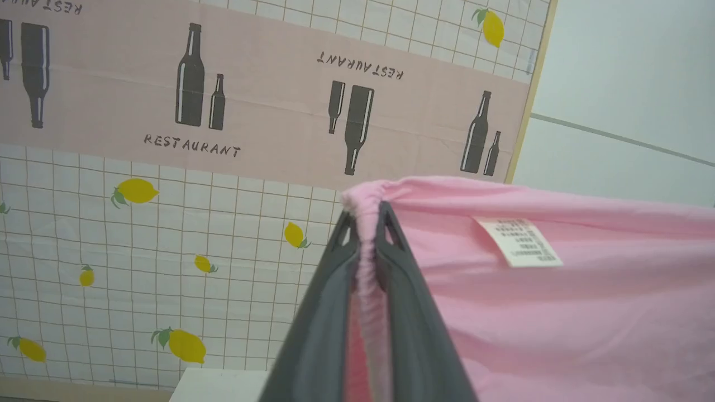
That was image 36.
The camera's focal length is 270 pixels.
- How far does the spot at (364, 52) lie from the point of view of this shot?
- roughly 21.5 inches
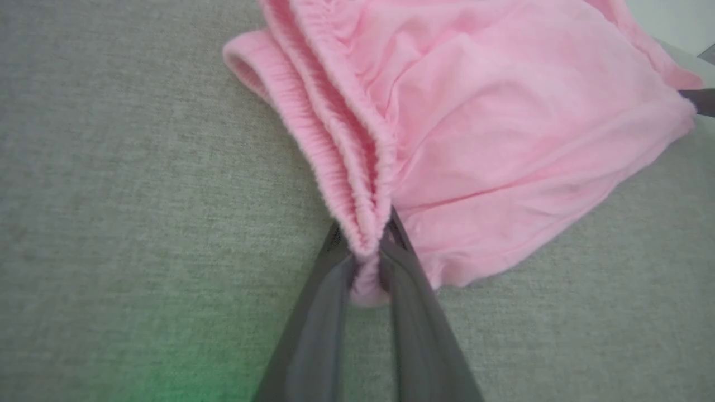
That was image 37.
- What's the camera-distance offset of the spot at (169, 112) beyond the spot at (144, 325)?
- roughly 1.0 inches
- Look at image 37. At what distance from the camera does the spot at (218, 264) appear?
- roughly 3.3 inches
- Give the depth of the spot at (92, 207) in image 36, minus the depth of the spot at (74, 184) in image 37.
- 17.4 inches
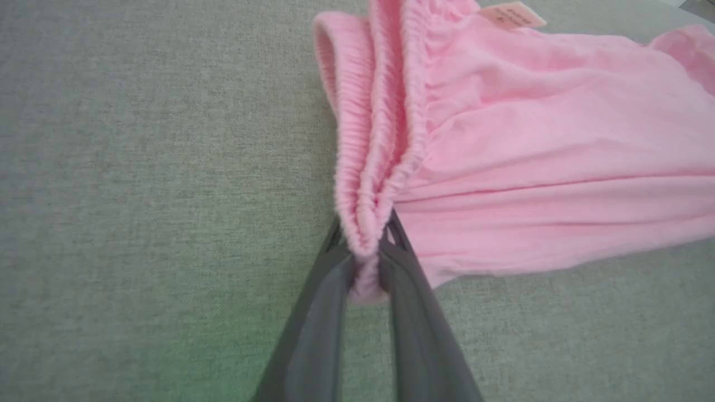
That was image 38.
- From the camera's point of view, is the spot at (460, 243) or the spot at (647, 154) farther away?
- the spot at (647, 154)
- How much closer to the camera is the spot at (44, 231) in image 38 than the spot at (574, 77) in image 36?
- 28.1 inches
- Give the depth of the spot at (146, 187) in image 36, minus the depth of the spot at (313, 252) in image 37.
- 17.5 inches
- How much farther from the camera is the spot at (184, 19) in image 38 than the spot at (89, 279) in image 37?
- 2.7 inches
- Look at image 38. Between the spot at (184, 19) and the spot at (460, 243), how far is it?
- roughly 7.2 inches
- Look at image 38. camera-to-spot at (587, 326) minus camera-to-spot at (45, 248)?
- roughly 1.1 inches
